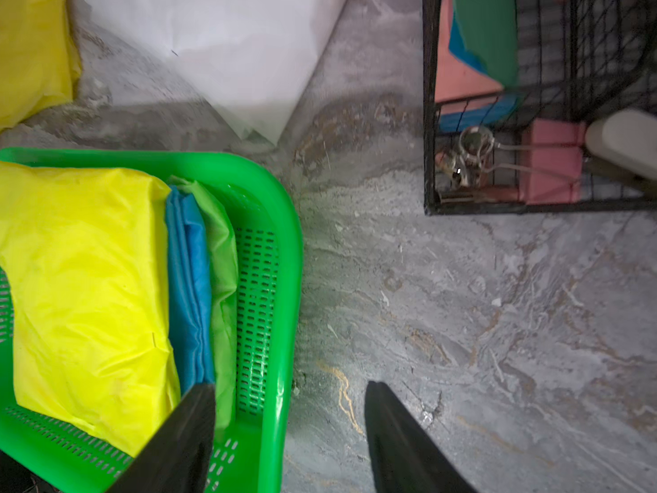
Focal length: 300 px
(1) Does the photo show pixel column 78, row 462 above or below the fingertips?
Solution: below
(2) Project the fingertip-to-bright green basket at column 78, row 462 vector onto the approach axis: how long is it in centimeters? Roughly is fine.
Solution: 9
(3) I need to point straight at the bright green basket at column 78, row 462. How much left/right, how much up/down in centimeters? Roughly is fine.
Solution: left: 20, down: 21
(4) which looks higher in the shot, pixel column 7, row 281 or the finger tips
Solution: pixel column 7, row 281
